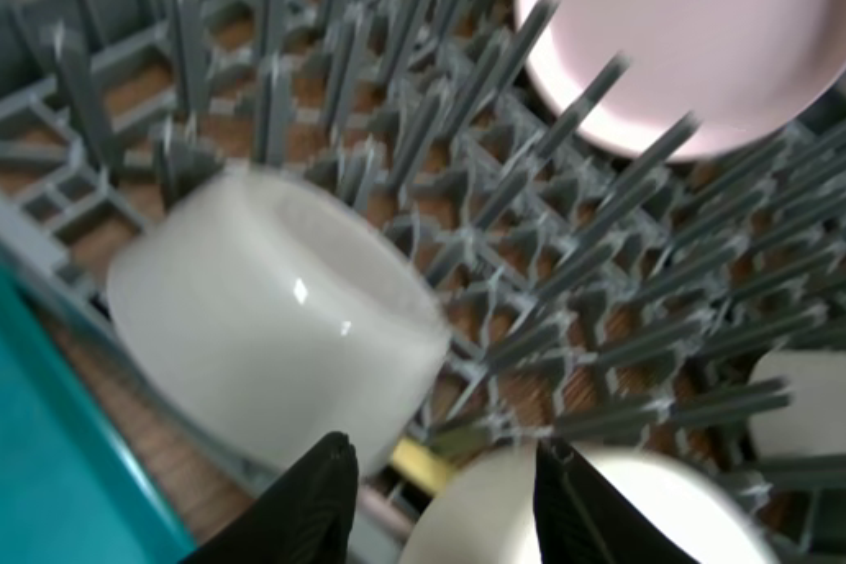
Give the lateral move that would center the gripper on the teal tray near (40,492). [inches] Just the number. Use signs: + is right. -6
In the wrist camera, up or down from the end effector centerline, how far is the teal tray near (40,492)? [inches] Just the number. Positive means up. -4
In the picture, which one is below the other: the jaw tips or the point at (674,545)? the point at (674,545)
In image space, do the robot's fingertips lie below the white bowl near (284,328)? yes
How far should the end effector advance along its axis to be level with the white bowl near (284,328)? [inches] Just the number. 2
